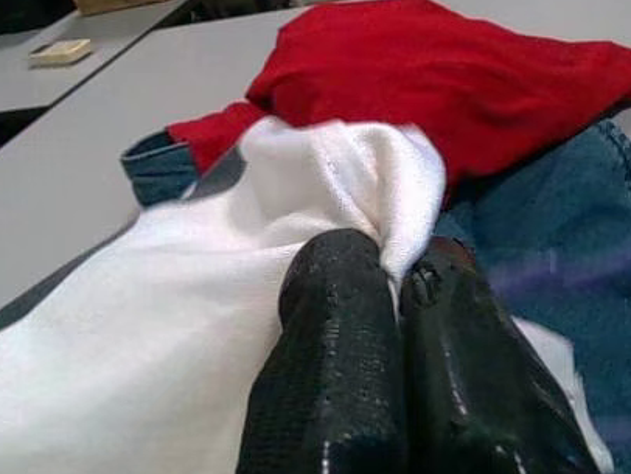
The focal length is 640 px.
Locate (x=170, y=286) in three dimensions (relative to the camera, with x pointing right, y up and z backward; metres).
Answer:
(-0.027, -0.009, -0.118)

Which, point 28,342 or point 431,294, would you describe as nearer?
point 431,294

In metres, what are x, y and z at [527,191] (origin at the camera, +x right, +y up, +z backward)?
(0.123, 0.026, -0.359)

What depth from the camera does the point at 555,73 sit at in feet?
1.250

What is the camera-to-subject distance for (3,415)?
0.109 metres

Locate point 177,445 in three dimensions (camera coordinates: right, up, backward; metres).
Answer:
(-0.022, -0.033, -0.101)

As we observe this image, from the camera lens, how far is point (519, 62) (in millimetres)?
377

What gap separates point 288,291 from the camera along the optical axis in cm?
8.0

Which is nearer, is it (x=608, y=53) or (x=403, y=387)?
(x=403, y=387)

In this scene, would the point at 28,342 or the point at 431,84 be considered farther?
the point at 431,84

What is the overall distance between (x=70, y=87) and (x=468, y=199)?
2.138 ft

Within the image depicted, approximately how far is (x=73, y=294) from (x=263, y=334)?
0.047 metres

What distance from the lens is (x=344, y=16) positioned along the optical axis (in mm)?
412

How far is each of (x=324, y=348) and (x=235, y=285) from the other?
0.049 m

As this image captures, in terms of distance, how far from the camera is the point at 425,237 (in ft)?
0.295

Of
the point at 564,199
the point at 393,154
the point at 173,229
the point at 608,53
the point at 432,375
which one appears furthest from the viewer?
the point at 608,53

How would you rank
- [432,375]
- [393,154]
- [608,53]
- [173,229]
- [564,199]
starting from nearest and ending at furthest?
[432,375] < [393,154] < [173,229] < [564,199] < [608,53]

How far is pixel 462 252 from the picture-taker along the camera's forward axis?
0.087 m

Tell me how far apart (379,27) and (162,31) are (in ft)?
2.002

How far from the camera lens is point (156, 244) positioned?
0.135 metres

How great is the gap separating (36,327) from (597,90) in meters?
0.371

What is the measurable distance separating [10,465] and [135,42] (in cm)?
91.0

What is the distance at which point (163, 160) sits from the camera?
411 millimetres
